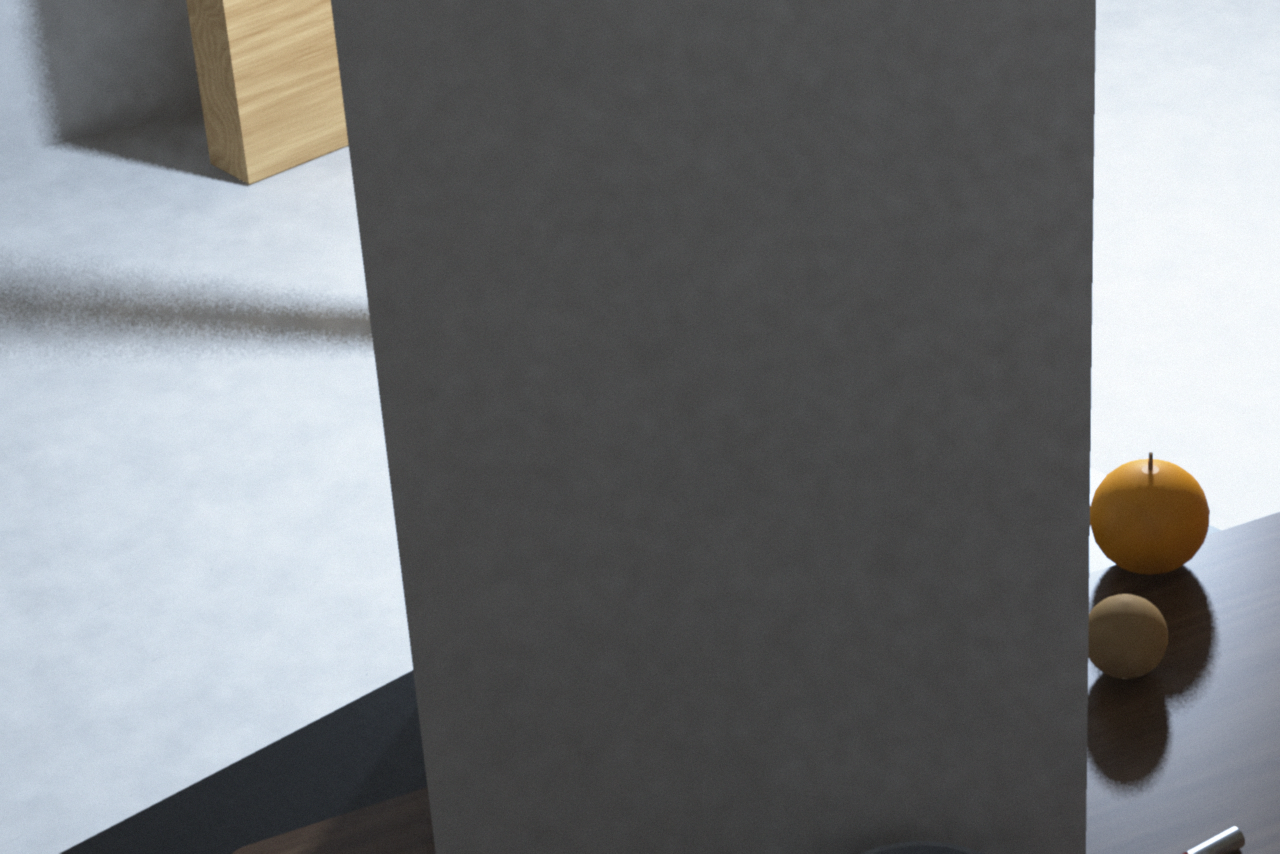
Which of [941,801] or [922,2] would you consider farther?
[941,801]

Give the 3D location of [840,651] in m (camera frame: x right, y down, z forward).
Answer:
(0.082, 0.092, 1.255)

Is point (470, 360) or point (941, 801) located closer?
point (470, 360)

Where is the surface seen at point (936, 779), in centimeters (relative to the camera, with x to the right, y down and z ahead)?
(12.5, 14.8, 129.1)

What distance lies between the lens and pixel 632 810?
1.29m

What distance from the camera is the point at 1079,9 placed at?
1120mm

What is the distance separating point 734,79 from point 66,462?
2075 mm

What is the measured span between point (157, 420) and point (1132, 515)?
5.668 ft

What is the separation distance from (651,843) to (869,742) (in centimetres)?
10.3

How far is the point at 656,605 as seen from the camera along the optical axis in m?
1.24

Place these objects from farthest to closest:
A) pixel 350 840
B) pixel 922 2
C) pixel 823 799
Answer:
1. pixel 350 840
2. pixel 823 799
3. pixel 922 2

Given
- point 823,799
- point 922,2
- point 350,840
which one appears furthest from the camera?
point 350,840

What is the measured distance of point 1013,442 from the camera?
3.974ft

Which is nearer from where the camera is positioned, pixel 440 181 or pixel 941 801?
pixel 440 181

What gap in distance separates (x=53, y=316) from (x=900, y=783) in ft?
7.33

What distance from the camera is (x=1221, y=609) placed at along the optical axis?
1.61m

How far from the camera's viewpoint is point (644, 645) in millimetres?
1246

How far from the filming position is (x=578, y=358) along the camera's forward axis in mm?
1177

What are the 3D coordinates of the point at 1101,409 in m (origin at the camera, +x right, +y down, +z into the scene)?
(0.460, -0.017, 3.059)

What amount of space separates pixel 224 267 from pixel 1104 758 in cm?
209.6

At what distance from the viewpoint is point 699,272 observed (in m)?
1.16

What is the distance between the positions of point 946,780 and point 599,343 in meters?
0.26

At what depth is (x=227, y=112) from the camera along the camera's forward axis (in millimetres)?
3602
